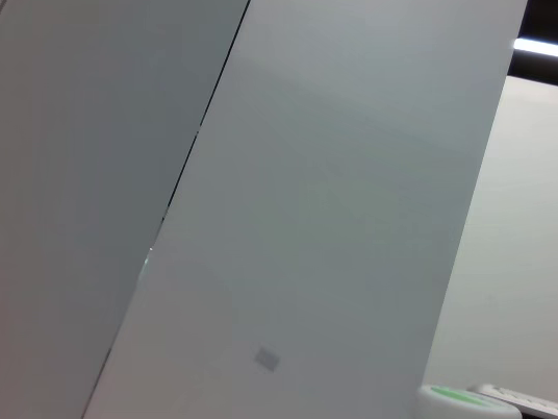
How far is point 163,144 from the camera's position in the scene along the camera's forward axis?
82.0 centimetres

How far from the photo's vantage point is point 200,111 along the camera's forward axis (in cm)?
89.7

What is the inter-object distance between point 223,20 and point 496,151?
1892 mm

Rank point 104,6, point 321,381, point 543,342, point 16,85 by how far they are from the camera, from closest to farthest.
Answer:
point 16,85 < point 104,6 < point 321,381 < point 543,342

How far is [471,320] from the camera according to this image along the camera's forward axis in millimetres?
2382

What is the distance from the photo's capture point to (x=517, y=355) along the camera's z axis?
2345 millimetres

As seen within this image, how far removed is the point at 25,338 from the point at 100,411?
0.684 ft

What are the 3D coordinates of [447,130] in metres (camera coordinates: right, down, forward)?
(0.239, -0.112, 0.901)

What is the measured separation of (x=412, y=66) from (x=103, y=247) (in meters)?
0.505

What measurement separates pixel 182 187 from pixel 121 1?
0.303m

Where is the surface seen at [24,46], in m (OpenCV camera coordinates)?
(-0.212, -0.136, 0.540)

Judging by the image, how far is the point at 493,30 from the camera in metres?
0.931

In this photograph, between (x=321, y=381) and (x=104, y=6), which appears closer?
(x=104, y=6)

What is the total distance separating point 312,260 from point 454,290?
168.2cm

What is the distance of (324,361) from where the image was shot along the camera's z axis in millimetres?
830

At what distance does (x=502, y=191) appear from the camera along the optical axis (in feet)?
8.134

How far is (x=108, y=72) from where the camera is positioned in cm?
66.4

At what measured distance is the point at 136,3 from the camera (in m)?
0.677

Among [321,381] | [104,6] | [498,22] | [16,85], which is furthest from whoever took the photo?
[498,22]

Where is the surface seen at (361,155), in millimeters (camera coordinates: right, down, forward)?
(117, -76, 897)

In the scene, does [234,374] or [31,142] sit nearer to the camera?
[31,142]

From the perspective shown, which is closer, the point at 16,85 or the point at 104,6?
the point at 16,85

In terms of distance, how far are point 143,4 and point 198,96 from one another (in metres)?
0.202
